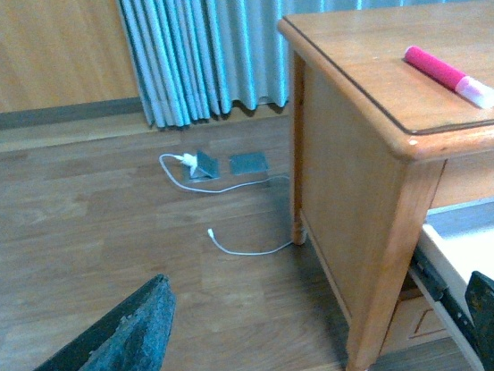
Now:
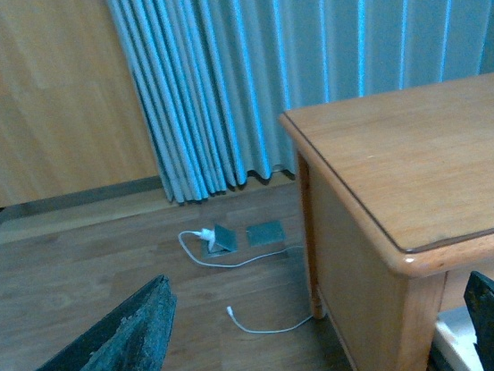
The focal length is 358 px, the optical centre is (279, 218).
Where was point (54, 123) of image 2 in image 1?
[20, 24]
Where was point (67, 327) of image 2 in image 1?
[42, 241]
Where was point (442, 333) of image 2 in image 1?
[428, 234]
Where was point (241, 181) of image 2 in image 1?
[225, 110]
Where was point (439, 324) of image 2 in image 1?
[426, 227]
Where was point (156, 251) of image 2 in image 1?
[135, 174]
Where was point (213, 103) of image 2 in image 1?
[201, 19]
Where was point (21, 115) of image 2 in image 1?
out of view
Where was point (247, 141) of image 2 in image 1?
[234, 67]
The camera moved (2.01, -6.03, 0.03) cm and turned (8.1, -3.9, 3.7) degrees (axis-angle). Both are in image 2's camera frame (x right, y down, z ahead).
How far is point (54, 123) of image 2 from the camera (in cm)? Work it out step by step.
In image 1: (20, 24)
Lens distortion: small
Corrected for the turn = (20, 24) rotated by (-8.1, 3.9, -3.7) degrees = (60, 106)
Parallax in y = 106 - 123 = -17 px
Pixels from centre = 106 - 218 = -112 px
Depth = (focal length * move down - pixels from centre * move ahead) / parallax = (358 * (-6.03) - (-112) * 0.03) / (-17) = (-2158.74 - (-3.36)) / (-17) = -2155.38 / (-17) = 126.8 cm
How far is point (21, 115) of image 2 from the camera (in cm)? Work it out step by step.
In image 1: out of view, so can't triangulate
Estimated depth ~ 124.3 cm
